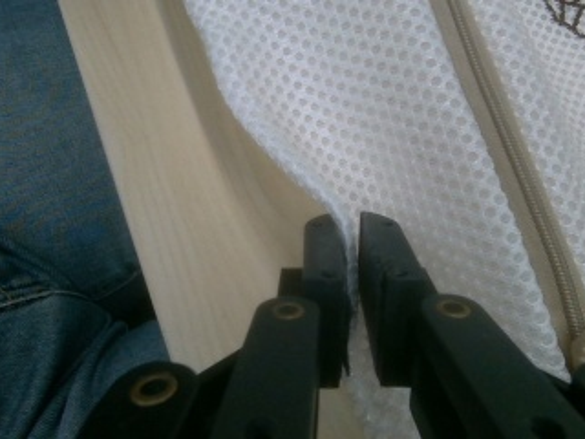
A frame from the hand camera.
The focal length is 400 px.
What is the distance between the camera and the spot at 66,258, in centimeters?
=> The depth is 23.1 centimeters.
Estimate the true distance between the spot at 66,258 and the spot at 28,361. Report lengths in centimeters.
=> About 6.0 centimeters apart.
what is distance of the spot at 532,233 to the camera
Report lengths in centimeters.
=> Roughly 9.7 centimeters from the viewpoint.
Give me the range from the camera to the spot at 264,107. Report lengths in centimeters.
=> Its depth is about 11.0 centimeters.
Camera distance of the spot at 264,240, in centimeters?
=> Looks like 13.6 centimeters.
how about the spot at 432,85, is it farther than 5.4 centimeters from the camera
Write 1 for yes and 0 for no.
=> 1
